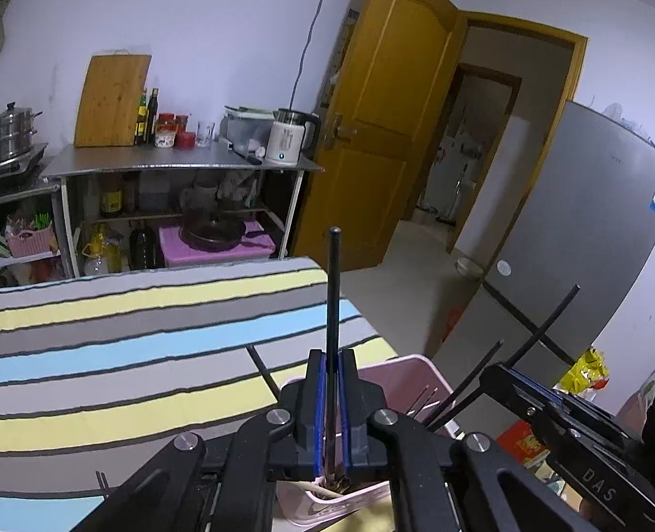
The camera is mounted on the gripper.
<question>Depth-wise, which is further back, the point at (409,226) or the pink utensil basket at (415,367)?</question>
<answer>the point at (409,226)</answer>
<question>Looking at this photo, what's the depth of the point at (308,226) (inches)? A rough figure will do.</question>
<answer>around 63 in</answer>
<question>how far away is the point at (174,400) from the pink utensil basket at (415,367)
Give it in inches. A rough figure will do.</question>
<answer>around 11 in</answer>
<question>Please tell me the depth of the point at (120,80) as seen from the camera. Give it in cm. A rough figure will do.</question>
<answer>around 88 cm</answer>
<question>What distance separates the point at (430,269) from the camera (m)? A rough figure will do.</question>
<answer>around 2.48 m</answer>
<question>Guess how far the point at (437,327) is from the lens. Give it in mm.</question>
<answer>around 1781 mm</answer>
